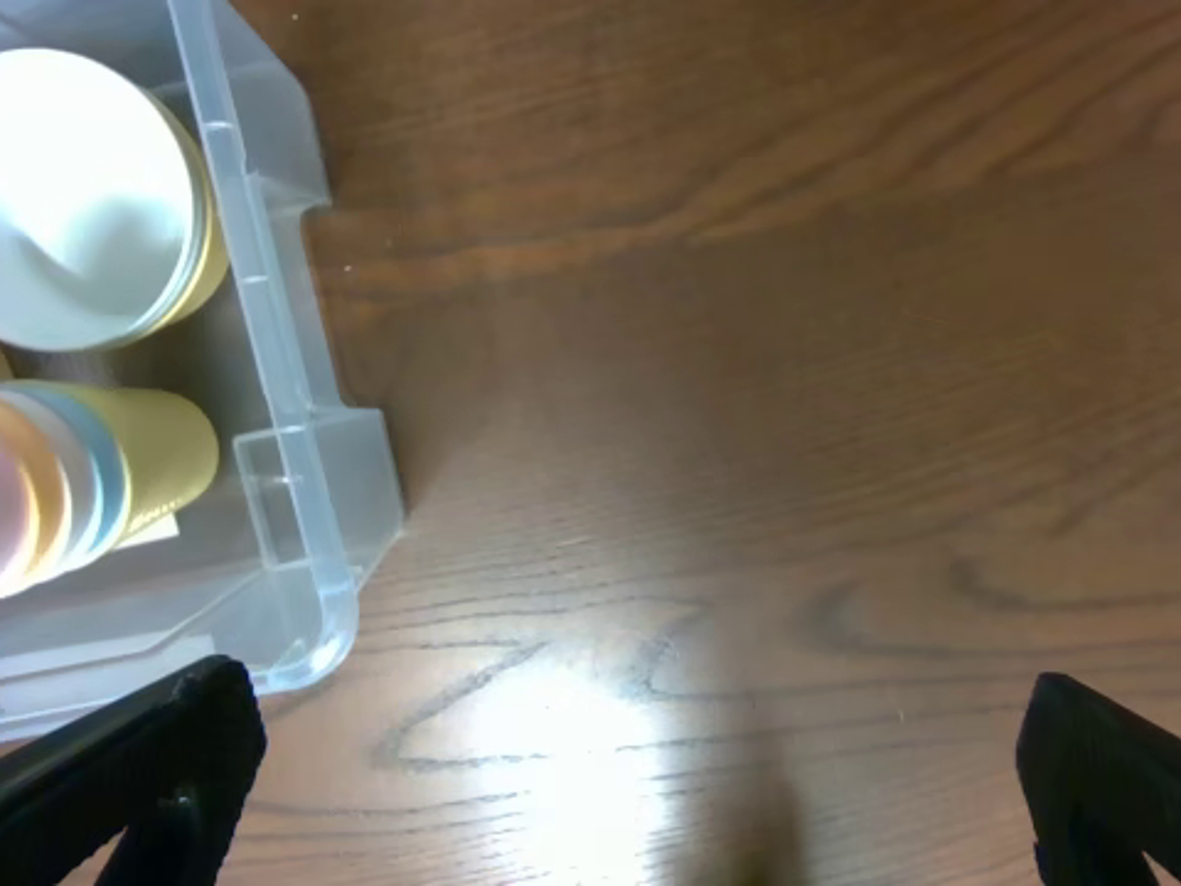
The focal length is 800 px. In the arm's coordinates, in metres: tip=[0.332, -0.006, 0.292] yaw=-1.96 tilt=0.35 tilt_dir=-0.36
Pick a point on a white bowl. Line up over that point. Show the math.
White bowl: pixel (47, 188)
Spot straight below the gripper: (638, 463)
Error right in the picture ≈ -0.256 m
Error up in the picture ≈ 0.123 m
Picture right, in the arm's axes = (cos(yaw), sin(yaw)) = (cos(-1.96), sin(-1.96)) = (-0.379, -0.925)
Picture up, in the arm's axes = (-sin(yaw), cos(yaw)) = (0.925, -0.379)
Move = error right × picture right + error up × picture up = -0.256 × (-0.379, -0.925) + 0.123 × (0.925, -0.379) = (0.211, 0.190) m
Target = tip + move = (0.332, -0.006) + (0.211, 0.190) = (0.543, 0.184) m
Distance to move = √(0.211² + 0.190²) = 0.284 m
Lined up to begin with (within 0.02 m)? 0.284 ≥ 0.02, so no
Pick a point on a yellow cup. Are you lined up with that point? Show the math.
Yellow cup: pixel (161, 429)
Spot straight below the gripper: (638, 463)
Error right in the picture ≈ -0.207 m
Error up in the picture ≈ 0.020 m
Picture right, in the arm's axes = (cos(yaw), sin(yaw)) = (cos(-1.96), sin(-1.96)) = (-0.379, -0.925)
Picture up, in the arm's axes = (-sin(yaw), cos(yaw)) = (0.925, -0.379)
Move = error right × picture right + error up × picture up = -0.207 × (-0.379, -0.925) + 0.020 × (0.925, -0.379) = (0.097, 0.184) m
Target = tip + move = (0.332, -0.006) + (0.097, 0.184) = (0.429, 0.178) m
Distance to move = √(0.097² + 0.184²) = 0.208 m
Lined up (within 0.02 m)? 0.208 ≥ 0.02, so no
